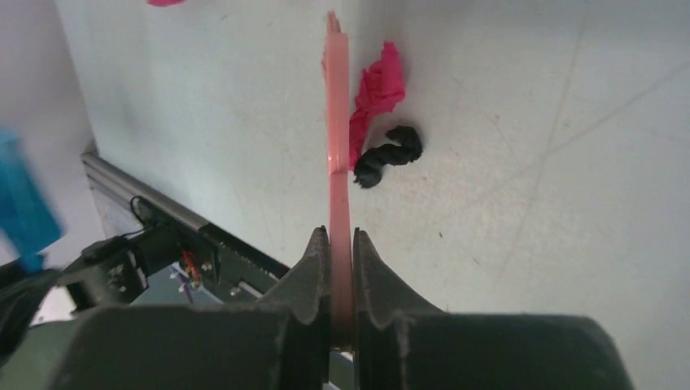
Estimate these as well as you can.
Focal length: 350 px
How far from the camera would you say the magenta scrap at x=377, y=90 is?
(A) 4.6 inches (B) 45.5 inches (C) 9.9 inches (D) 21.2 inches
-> (C)
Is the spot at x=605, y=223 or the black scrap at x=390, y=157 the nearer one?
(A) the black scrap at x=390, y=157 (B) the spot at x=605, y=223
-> (B)
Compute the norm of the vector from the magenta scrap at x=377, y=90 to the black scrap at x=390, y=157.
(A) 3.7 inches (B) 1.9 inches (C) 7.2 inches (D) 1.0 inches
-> (B)
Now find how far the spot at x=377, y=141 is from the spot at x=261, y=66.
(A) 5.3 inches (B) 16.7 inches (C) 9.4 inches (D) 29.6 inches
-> (A)
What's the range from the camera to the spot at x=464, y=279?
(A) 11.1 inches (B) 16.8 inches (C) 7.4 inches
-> (A)
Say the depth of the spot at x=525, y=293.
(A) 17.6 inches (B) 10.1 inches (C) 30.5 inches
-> (B)
